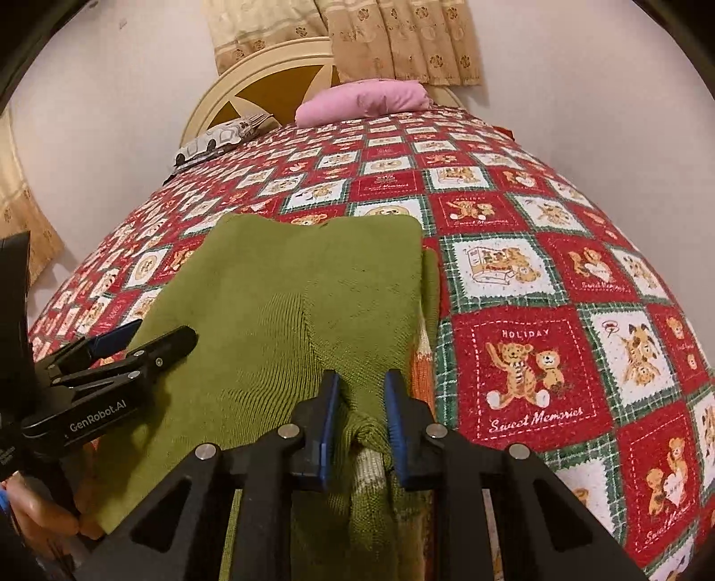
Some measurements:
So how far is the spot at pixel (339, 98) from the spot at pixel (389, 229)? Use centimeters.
101.1 centimeters

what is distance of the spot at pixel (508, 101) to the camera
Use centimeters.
108.2 centimeters

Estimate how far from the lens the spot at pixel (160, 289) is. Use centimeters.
25.9 centimeters

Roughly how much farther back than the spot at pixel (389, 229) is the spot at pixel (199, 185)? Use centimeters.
47.8 centimeters

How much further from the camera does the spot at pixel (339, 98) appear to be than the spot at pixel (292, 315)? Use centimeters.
69.2 centimeters

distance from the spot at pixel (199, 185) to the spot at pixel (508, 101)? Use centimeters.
163.8 centimeters

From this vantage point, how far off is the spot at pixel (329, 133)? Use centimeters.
74.3 centimeters

